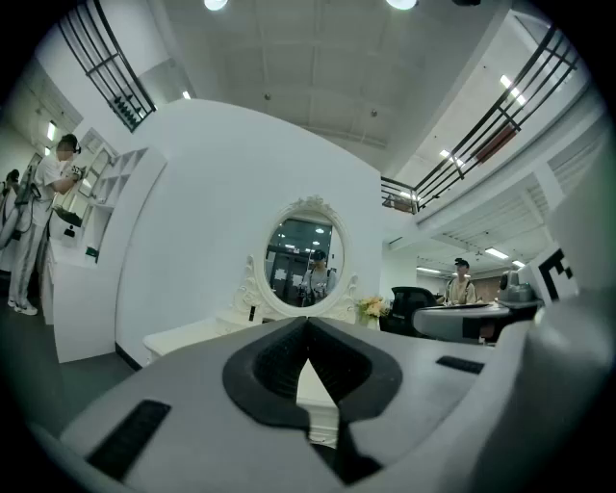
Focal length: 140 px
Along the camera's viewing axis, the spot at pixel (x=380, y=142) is 159.6 in out.
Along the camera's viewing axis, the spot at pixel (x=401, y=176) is 164.7 in out.
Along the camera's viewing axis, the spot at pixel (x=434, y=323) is 4.0 in out.
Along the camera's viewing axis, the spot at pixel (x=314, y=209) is 34.5 in out.
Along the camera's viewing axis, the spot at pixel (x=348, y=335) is 3.0 in out.
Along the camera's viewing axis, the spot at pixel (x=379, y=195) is 38.4 in out.
